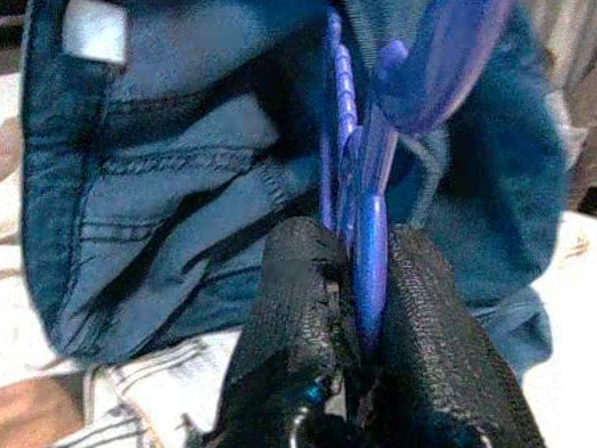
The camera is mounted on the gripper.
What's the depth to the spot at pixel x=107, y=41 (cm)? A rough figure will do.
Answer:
Maybe 23 centimetres.
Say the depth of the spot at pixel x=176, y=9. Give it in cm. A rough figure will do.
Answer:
Looks like 24 centimetres.
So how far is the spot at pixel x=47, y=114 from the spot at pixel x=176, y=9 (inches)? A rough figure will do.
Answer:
I get 3 inches.
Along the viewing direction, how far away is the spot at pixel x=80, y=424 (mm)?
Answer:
About 296 millimetres from the camera.
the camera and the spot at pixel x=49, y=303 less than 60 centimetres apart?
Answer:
Yes.
